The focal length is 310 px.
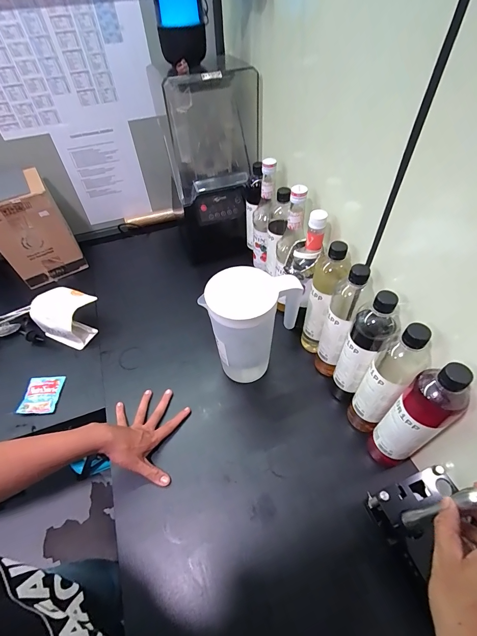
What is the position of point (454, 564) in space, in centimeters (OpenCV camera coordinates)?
(20.5, 23.4, 28.9)

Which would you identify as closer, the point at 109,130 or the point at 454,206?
the point at 454,206

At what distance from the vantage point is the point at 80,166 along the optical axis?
0.93 meters

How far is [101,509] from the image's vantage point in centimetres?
133.6

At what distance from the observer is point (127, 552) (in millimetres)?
488

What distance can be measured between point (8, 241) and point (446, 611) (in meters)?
1.03

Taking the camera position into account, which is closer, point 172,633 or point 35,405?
point 172,633

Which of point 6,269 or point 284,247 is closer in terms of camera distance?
point 284,247

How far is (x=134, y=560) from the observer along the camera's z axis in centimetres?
48.2

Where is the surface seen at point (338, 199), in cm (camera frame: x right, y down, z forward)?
(19.2, -23.0, 58.9)

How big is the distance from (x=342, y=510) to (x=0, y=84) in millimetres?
1142

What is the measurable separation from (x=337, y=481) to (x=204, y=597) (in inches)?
10.64

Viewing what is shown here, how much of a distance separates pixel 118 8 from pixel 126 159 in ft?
1.13

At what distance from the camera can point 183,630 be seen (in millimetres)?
430

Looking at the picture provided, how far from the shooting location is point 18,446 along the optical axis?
408 millimetres

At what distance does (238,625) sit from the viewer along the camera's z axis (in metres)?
0.43

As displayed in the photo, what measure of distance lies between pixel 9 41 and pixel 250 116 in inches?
22.29

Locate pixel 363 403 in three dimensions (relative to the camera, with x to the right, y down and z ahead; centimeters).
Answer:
(21.7, 14.9, 53.1)

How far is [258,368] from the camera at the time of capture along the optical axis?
2.133 feet

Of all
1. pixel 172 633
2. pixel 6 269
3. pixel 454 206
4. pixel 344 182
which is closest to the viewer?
pixel 172 633

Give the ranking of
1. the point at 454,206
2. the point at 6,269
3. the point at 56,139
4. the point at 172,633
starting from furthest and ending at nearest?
the point at 6,269, the point at 56,139, the point at 454,206, the point at 172,633

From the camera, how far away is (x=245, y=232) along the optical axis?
36.11 inches

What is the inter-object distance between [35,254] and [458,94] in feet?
3.29
